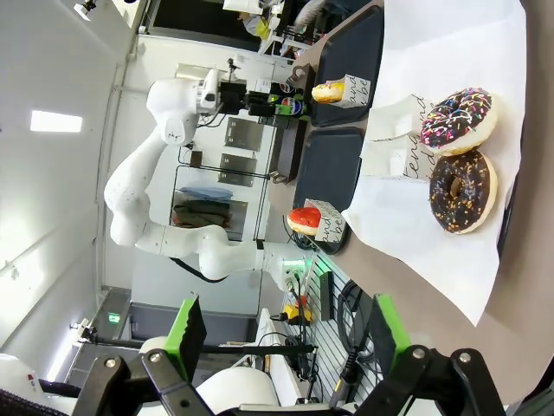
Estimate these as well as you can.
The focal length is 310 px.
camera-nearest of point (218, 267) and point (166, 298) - point (218, 267)
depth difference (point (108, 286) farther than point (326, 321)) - 3.1 metres
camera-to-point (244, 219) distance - 4.1 metres
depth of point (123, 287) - 4.0 metres
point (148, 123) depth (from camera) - 3.7 metres
